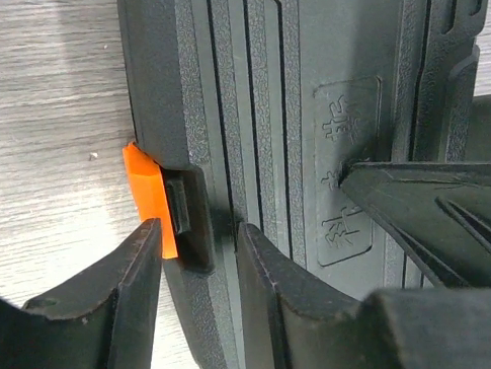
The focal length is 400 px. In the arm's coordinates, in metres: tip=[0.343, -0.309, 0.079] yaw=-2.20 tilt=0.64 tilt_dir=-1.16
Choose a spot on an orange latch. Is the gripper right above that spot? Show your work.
Orange latch: at (144, 171)
Spot straight below the gripper: (197, 228)
Error right in the picture ≈ -0.019 m
Error up in the picture ≈ 0.022 m
Picture right, in the arm's axes = (cos(yaw), sin(yaw)) = (cos(-2.20), sin(-2.20)) = (-0.589, -0.808)
Picture up, in the arm's axes = (-sin(yaw), cos(yaw)) = (0.808, -0.589)
Move = error right × picture right + error up × picture up = -0.019 × (-0.589, -0.808) + 0.022 × (0.808, -0.589) = (0.029, 0.002) m
Goal = tip + move = (0.343, -0.309) + (0.029, 0.002) = (0.372, -0.307) m
Length of the move = √(0.029² + 0.002²) = 0.029 m
Lined up (within 0.02 m)? 0.029 ≥ 0.02, so no
